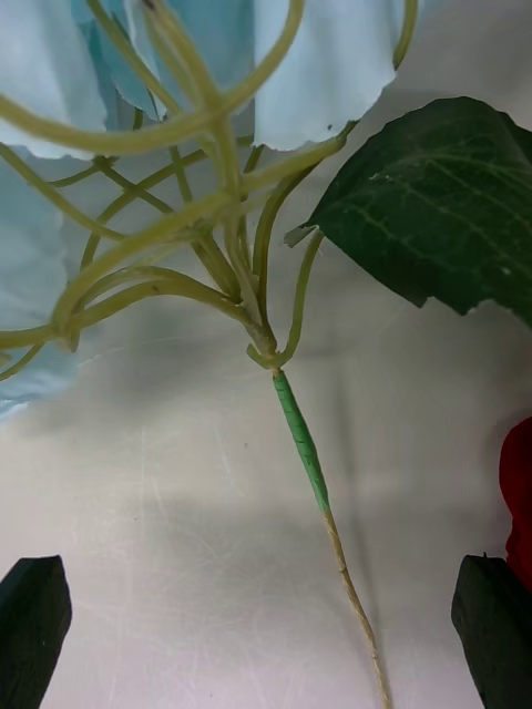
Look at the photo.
I'd like the distance from the camera to the surface at (440,669). (Unit: inches) Return JSON.
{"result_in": 6.4}

In this picture, how far from the camera is the surface at (459,612) (inches)? Return JSON.
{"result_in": 3.9}

how far the surface at (246,125) from the surface at (289,632)
(Unit: inches) Return JSON.
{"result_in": 6.6}

